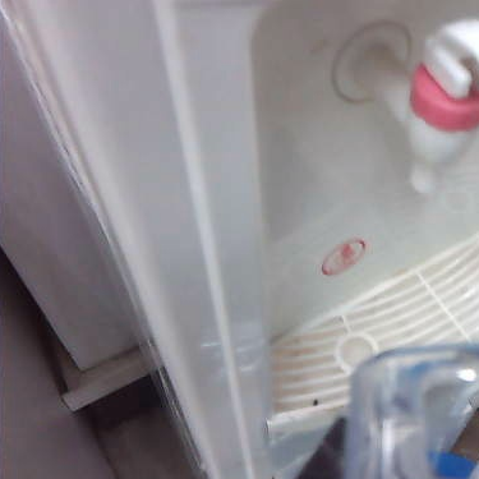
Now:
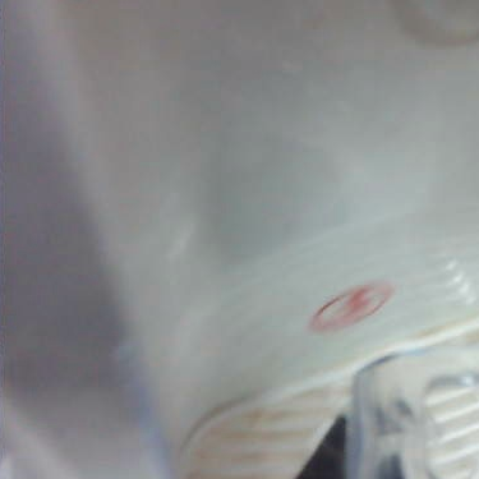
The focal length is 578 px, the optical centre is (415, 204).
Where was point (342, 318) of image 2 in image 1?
[340, 262]
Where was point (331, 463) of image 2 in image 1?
on the gripper
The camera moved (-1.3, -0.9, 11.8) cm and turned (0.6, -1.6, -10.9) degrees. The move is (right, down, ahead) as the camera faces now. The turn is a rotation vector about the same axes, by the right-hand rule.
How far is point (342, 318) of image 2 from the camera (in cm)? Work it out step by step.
Same point in image 1: (340, 262)
Lens distortion: small
With the camera's turn undone = (340, 262) rotated by (-0.6, 1.6, 10.9) degrees = (346, 254)
Disparity in y = 254 - 318 = -64 px
Pixels from centre = 254 - 204 = 50 px
Depth = (focal length · move down - pixels from centre · move ahead) / disparity = (578 · (-0.9) - 50 · 11.8) / (-64) = (-520.2 - 590) / (-64) = -1110.2 / (-64) = 17.3 cm
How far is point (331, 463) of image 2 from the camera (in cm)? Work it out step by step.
Same point in image 1: it moves with the camera, so can't triangulate
Estimated depth ≈ 8.2 cm
